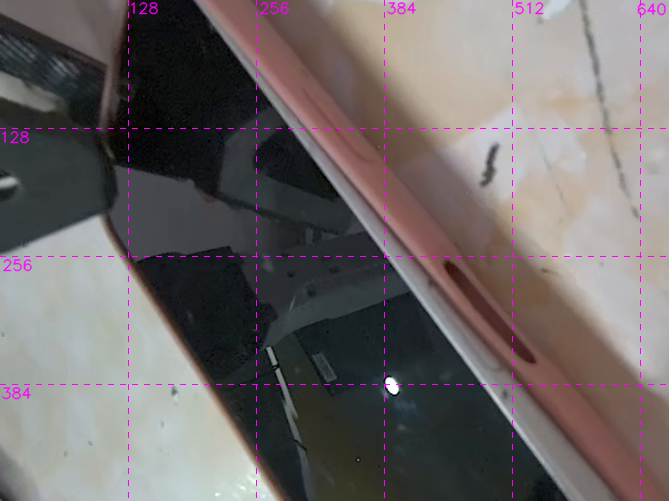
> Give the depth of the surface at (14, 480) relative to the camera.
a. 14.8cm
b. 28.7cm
b.
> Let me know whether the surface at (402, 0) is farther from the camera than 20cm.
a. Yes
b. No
b.
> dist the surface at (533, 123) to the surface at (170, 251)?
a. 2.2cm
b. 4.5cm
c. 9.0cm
c.
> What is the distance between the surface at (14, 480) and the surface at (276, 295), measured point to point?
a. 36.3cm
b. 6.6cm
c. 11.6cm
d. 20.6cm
d.
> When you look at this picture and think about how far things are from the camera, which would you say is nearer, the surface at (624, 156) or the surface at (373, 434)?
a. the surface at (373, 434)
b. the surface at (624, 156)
b.
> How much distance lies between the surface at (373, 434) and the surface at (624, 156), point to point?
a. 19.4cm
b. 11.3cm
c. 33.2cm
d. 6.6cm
d.
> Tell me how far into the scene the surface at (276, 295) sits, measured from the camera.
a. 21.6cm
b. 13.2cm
b.
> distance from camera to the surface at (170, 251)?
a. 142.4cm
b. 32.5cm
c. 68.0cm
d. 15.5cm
d.
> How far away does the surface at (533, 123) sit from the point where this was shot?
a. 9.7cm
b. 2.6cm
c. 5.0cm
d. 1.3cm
a.
